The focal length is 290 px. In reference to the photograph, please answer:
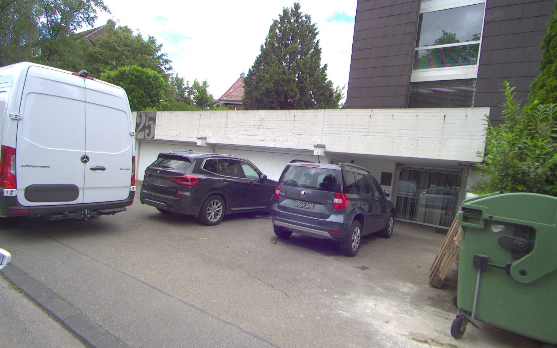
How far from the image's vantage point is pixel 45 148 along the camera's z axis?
4259mm

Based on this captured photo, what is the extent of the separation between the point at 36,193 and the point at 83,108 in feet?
4.71

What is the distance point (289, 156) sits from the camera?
10.7 meters

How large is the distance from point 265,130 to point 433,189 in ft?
21.1

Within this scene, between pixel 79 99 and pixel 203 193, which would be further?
pixel 203 193

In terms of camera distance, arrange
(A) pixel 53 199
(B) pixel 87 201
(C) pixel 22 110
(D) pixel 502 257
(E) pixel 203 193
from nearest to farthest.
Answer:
1. (D) pixel 502 257
2. (C) pixel 22 110
3. (A) pixel 53 199
4. (B) pixel 87 201
5. (E) pixel 203 193

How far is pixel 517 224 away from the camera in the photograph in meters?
2.46

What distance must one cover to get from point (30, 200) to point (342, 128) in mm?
7649

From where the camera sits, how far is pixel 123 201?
209 inches

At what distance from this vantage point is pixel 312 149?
376 inches

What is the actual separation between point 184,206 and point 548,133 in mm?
6124

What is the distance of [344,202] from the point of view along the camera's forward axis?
485 cm

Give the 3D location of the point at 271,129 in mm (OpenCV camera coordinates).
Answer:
(-279, -1828, 10357)

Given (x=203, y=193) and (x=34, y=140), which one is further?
(x=203, y=193)

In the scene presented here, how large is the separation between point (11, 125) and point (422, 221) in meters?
11.2

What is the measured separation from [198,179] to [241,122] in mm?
5277

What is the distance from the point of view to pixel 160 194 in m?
6.41

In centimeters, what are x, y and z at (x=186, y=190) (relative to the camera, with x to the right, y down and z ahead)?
(-194, 17, 600)

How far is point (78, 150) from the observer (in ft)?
15.1

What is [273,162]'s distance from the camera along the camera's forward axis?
1103 cm

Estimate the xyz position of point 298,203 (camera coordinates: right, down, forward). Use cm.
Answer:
(36, 39, 547)

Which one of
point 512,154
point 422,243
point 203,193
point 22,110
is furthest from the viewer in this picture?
point 422,243

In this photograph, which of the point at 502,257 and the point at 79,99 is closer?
the point at 502,257
